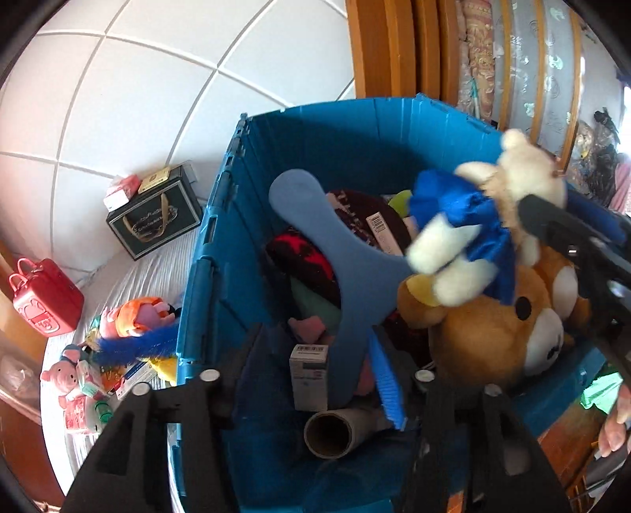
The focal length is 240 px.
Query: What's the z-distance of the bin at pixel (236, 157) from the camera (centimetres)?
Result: The camera is 23.3 cm from the bin at pixel (236, 157).
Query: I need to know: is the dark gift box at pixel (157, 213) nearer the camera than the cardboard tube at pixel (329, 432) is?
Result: no
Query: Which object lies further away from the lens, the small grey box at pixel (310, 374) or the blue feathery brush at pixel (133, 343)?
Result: It would be the blue feathery brush.
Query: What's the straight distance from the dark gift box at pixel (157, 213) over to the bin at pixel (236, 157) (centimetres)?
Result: About 49.8 cm apart.
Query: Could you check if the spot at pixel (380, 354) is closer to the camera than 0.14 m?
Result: yes
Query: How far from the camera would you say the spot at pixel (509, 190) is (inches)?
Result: Roughly 3.2 in.
